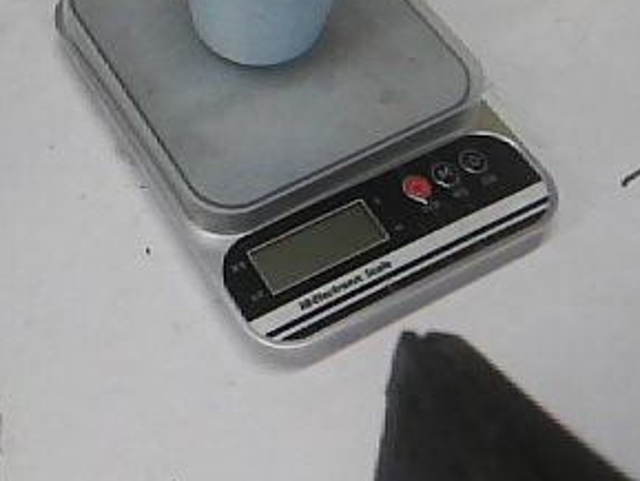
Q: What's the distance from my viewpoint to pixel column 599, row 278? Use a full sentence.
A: Relative to the camera, pixel column 599, row 278 sits at a depth of 45.9 cm.
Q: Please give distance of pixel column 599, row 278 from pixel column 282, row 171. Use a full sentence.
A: Between pixel column 599, row 278 and pixel column 282, row 171, the distance is 13.7 cm.
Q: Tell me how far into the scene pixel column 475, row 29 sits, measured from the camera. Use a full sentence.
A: The camera sees pixel column 475, row 29 at a depth of 52.4 cm.
